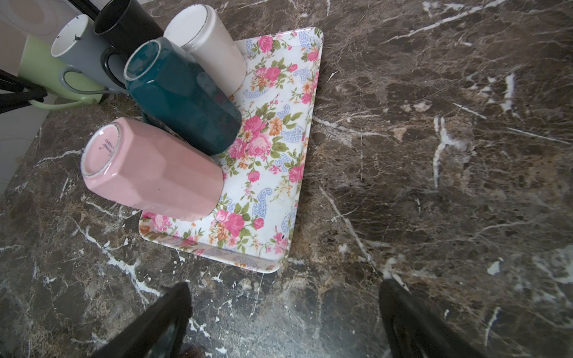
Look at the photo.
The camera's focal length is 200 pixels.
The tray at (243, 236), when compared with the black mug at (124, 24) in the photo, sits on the right.
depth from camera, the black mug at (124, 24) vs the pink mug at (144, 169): farther
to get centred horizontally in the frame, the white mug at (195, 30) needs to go right.
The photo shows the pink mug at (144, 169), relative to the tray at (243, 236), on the left.
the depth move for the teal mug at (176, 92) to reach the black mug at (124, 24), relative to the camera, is farther
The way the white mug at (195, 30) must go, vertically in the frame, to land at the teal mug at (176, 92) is down.
